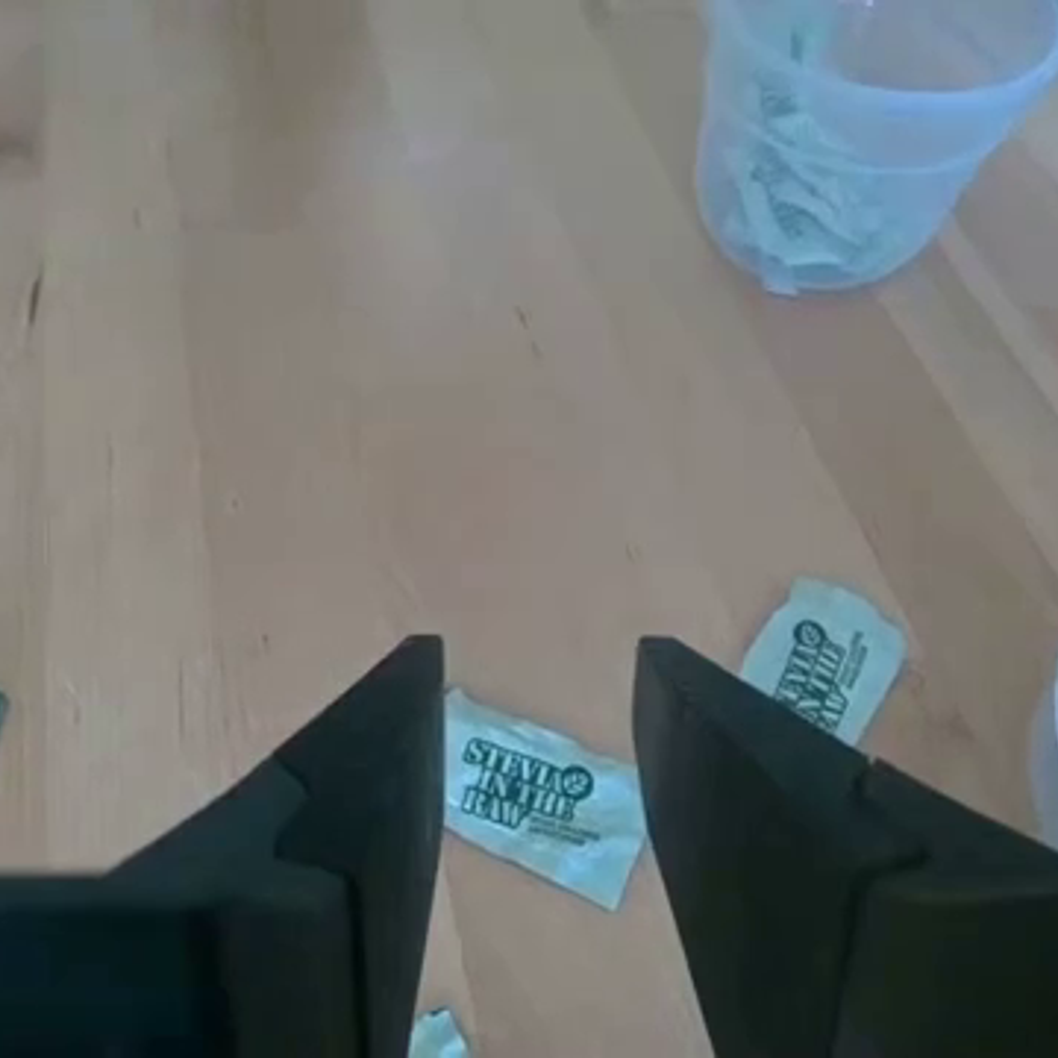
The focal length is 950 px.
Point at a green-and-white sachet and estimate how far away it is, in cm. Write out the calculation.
Position in the image: (824, 659)
Endpoints: (771, 619), (886, 691)
Size in the image = √((886 − 771)² + (691 − 619)²) = 136 px
Real size ≈ 3.4 cm
Depth = focal length × real size ÷ size in the image = 950 × 3.4 ÷ 136 = 23.8 cm
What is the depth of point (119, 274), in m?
0.341
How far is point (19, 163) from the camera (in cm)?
37.6
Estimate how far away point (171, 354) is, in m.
0.319
